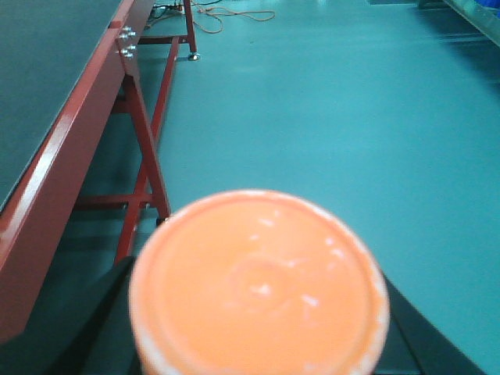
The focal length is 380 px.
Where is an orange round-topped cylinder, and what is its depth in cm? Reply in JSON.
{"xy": [254, 283], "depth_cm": 9.0}
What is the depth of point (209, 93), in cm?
226.8
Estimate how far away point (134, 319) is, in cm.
8.3
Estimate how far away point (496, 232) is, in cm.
134.2
